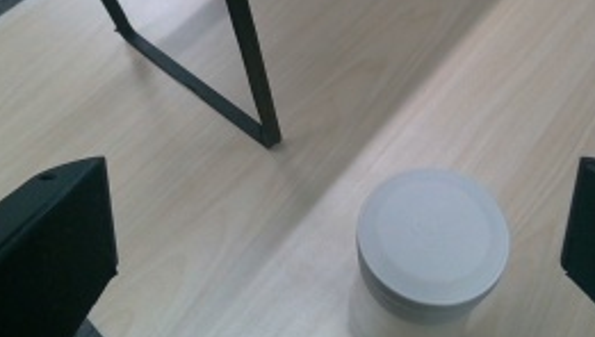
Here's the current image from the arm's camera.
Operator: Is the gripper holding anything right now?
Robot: No, nothing
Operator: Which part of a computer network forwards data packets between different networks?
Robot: A router
Operator: depth from camera for the point at (488, 76)
Robot: 0.472 metres.
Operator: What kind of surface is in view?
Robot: A light wood-grain surface
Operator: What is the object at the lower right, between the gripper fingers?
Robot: A round container with a grey lid
Operator: camera to the can seen at (425, 262) longer than camera to the point at (525, 185)?
Robot: No.
Operator: I'm wondering how far the can seen at (425, 262) is from the point at (119, 51).
Robot: 0.420 metres.
